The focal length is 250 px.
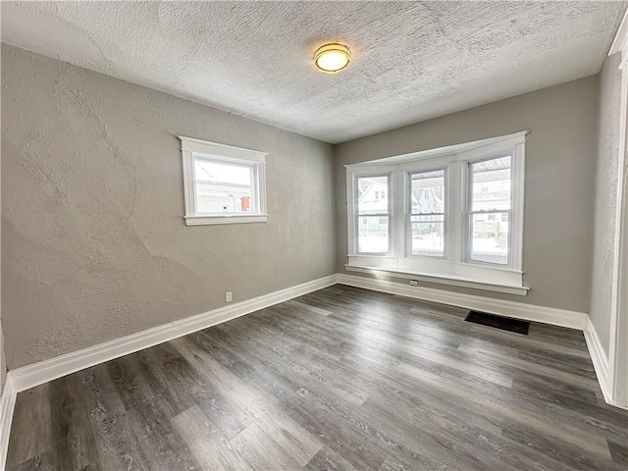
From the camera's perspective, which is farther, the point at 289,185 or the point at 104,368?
the point at 289,185

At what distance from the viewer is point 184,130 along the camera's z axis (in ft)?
9.36

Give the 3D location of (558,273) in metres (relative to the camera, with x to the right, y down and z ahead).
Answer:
(2.72, 0.42, 2.82)

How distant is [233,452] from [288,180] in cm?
334

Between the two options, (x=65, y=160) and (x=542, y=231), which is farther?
(x=542, y=231)

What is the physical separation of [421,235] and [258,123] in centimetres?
310

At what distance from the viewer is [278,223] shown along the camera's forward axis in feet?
12.7

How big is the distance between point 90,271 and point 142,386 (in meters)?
1.13

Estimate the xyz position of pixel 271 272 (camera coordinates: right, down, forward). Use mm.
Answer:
(-641, 553, 3805)

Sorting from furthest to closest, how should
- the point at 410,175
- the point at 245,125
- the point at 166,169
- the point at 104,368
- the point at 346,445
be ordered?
1. the point at 410,175
2. the point at 245,125
3. the point at 166,169
4. the point at 104,368
5. the point at 346,445

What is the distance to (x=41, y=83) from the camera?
2.03 meters

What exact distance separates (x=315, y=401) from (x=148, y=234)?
87.8 inches

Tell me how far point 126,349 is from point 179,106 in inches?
102

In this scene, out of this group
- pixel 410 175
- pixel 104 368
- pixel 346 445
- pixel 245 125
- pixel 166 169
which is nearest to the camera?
pixel 346 445

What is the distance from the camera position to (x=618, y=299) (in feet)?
5.55

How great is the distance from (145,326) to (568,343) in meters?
4.18

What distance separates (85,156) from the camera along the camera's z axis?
7.30ft

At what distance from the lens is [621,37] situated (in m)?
1.81

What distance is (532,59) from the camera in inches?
88.1

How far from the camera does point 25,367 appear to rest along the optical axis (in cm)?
199

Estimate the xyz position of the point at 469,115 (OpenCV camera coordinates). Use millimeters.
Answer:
(2025, -1565, 3297)

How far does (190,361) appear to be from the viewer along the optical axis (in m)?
2.31

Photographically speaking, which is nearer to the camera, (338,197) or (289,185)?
(289,185)
